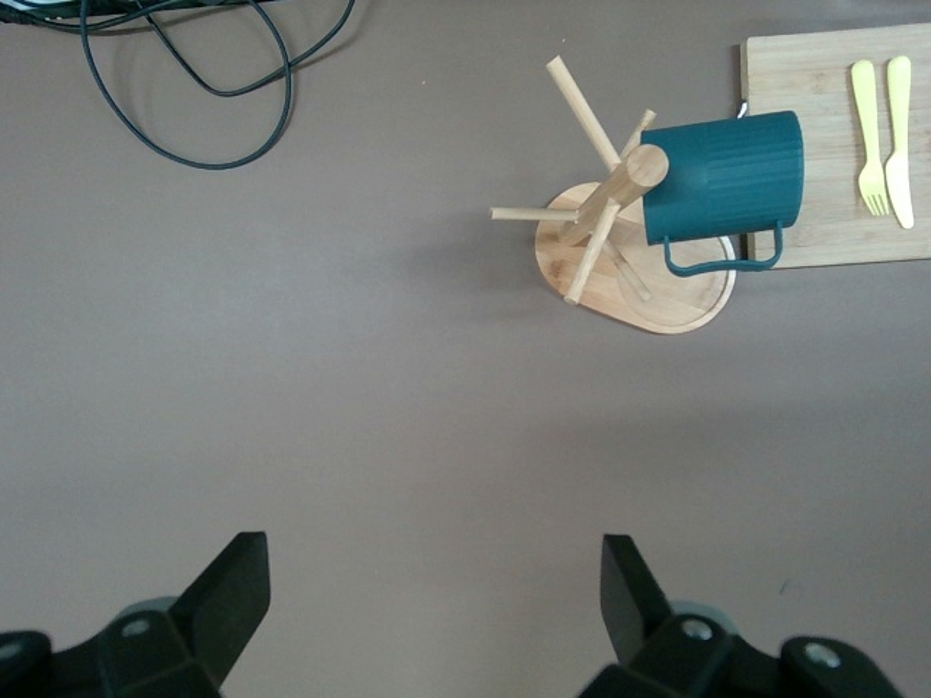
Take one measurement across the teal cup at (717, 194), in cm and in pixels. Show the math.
True size ≈ 9.7 cm
Opposite edges: (643, 201), (802, 188)
Size in the image = √((802 − 643)² + (201 − 188)²) = 160 px
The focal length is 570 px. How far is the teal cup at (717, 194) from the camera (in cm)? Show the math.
Depth = focal length × true size / size in the image = 570 × 9.7 / 160 = 34.6 cm
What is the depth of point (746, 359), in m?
0.616
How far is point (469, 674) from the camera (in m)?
0.646
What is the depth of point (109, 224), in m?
0.616
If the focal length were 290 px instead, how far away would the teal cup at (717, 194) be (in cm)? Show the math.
Depth = focal length × true size / size in the image = 290 × 9.7 / 160 = 17.6 cm
